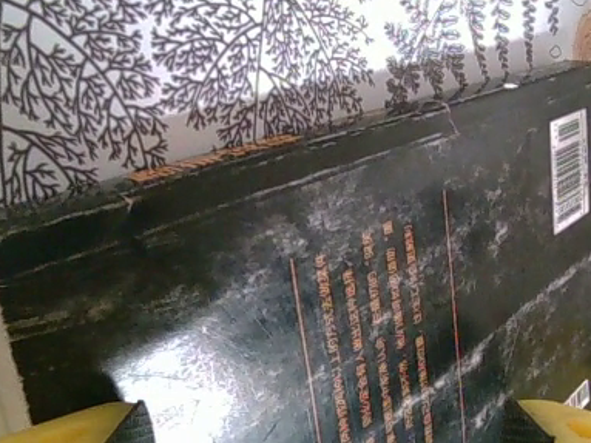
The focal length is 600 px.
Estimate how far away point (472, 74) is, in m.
0.184
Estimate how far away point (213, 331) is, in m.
0.104
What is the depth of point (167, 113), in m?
0.110
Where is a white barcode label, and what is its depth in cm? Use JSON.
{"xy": [568, 169], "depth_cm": 20.4}
